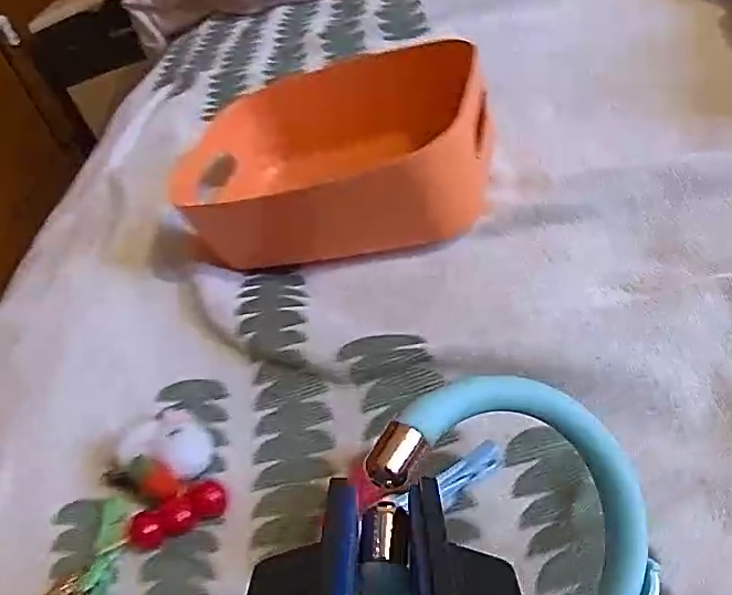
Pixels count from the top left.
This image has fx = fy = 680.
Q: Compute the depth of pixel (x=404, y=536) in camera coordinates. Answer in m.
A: 0.111 metres
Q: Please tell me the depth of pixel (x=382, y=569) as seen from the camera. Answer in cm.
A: 10.7 centimetres
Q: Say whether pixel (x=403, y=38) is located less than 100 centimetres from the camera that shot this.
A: Yep
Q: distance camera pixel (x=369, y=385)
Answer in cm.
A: 34.2 centimetres
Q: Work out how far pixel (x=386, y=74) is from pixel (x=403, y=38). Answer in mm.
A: 188 millimetres
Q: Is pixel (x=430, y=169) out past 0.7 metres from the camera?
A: Nope
